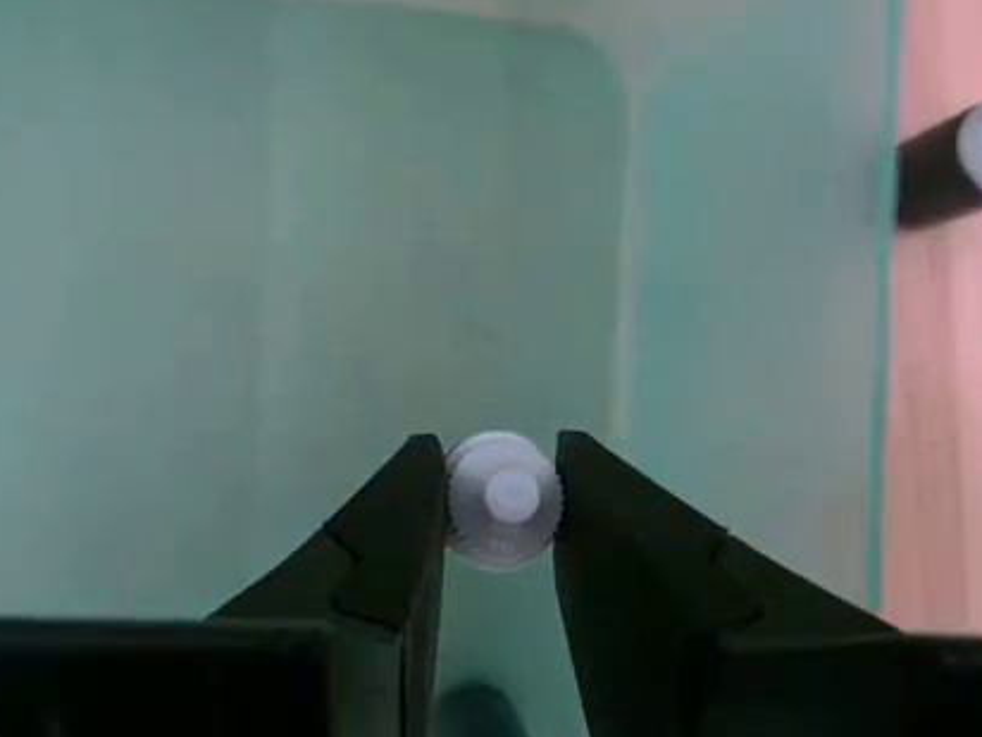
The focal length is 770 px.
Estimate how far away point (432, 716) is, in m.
0.141
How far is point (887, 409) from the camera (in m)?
0.159
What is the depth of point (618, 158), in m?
0.158
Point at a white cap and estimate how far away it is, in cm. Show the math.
Pixel: (506, 485)
Edge pixels: (501, 432), (508, 567)
Size in pixels = sqrt((508 - 501)^2 + (567 - 432)^2) = 135 px
True size ≈ 1.6 cm
Distance from the camera = focal length * true size / size in pixels = 770 * 1.6 / 135 = 9.1 cm
